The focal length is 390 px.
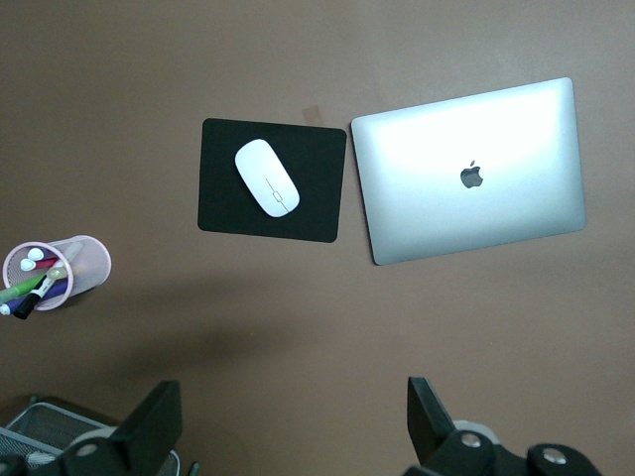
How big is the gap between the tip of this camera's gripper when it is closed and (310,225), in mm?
405

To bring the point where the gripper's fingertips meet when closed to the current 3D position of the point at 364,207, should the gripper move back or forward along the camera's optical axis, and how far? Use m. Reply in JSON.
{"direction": "forward", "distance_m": 0.384}

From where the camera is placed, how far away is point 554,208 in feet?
1.760

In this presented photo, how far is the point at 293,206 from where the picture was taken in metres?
0.545

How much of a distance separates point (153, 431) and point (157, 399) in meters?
0.011

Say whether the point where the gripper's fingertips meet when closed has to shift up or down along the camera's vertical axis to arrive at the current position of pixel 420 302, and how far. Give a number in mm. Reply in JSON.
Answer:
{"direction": "down", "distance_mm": 28}

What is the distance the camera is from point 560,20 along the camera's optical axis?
1.667 ft

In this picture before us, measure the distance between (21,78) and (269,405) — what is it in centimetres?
60.3

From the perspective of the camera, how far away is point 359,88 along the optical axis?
53.1cm

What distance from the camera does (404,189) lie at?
21.26 inches

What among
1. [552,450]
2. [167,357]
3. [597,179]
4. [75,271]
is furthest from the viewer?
[167,357]

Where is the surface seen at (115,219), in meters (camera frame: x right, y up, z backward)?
(-0.306, 0.034, -0.569)

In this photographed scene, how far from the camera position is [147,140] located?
0.551 metres

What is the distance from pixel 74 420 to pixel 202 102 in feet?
1.684

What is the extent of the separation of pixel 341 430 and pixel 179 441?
263 millimetres

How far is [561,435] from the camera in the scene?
58.9cm

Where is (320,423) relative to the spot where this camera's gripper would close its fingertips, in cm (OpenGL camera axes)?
(1.1, -22.3, -43.7)

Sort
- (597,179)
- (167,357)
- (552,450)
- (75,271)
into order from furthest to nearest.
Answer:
(167,357), (597,179), (75,271), (552,450)

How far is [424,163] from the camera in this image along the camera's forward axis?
534 mm

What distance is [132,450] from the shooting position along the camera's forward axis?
11.3 cm

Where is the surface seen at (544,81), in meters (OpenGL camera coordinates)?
(0.303, 0.217, -0.516)

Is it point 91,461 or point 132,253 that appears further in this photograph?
point 132,253

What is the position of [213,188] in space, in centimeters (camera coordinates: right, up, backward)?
(-15.5, 7.7, -55.7)

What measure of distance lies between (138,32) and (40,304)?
39.1 cm

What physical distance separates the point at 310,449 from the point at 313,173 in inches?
17.07

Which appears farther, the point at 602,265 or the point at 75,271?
the point at 602,265

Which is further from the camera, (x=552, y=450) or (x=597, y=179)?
(x=597, y=179)
